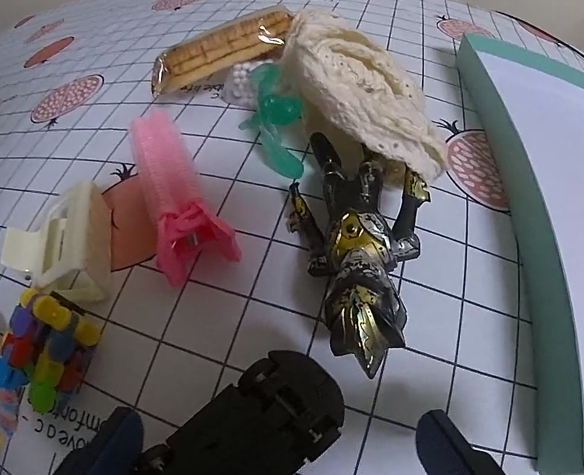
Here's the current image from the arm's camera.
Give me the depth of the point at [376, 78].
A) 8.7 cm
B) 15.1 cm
B
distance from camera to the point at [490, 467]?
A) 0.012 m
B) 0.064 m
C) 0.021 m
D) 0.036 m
B
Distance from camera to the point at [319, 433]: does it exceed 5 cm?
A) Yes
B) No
A
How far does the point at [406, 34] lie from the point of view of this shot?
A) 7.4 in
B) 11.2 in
B
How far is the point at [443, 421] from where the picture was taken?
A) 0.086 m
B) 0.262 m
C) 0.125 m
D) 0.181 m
A
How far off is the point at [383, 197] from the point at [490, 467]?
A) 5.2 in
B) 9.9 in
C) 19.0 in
A
